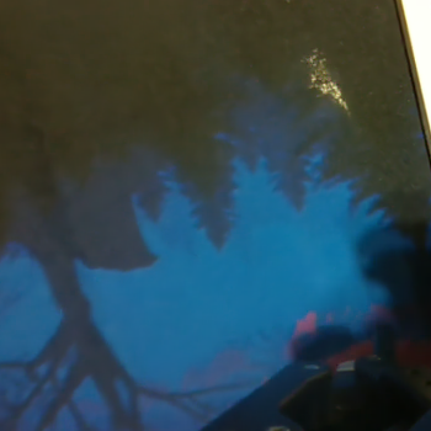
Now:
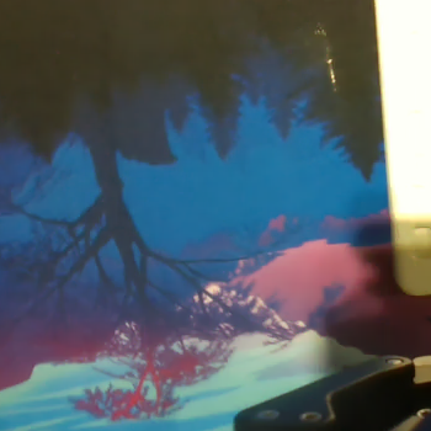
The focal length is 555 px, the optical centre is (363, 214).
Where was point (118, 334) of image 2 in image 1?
out of view
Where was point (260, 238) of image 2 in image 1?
[284, 348]
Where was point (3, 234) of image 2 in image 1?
out of view
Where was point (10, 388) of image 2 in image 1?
out of view
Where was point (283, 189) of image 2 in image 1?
[307, 277]
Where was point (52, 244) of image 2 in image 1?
[9, 394]
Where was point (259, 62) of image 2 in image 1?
[250, 112]
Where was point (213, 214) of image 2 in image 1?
[216, 325]
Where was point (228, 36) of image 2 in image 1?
[204, 83]
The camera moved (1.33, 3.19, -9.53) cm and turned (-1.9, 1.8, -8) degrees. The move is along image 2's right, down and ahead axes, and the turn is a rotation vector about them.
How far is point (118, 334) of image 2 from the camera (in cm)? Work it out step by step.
Same point in image 1: out of view, so can't triangulate
Depth ≈ 36.2 cm
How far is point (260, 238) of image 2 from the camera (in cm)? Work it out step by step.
Same point in image 1: (284, 348)
Lens distortion: small
With the camera's turn undone = (284, 348) rotated by (1.9, -1.8, 8) degrees = (250, 316)
Parallax in y = 316 - 238 = 78 px
Pixels from centre = 316 - 214 = 102 px
Depth = (focal length · move down - pixels from centre · move ahead) / parallax = (555 · 3.19 - 102 · (-9.53)) / 78 = (1770.45 - (-972.06)) / 78 = 2742.51 / 78 = 35.2 cm
